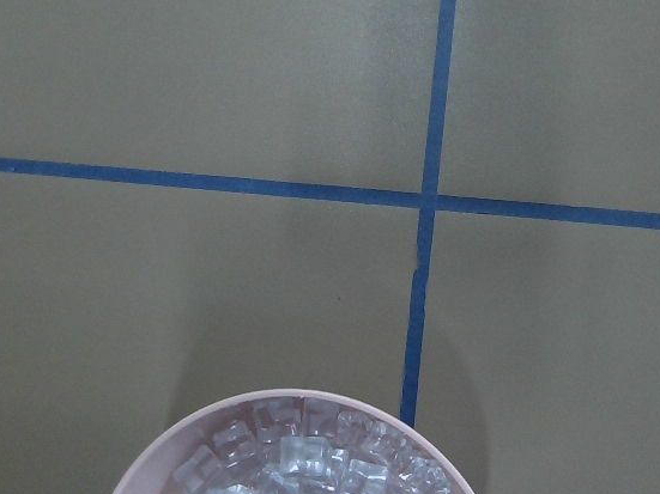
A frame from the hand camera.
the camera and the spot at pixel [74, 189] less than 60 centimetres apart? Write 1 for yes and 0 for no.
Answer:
1
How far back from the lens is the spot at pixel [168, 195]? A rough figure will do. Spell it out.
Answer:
Thirty-eight centimetres
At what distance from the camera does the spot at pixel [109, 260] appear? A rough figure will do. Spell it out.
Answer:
Thirty-eight centimetres
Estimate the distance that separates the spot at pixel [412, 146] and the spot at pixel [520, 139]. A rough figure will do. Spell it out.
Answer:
Seven centimetres
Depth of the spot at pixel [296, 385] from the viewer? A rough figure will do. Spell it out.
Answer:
Thirty-six centimetres
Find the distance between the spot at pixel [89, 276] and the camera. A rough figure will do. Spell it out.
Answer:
Thirty-eight centimetres
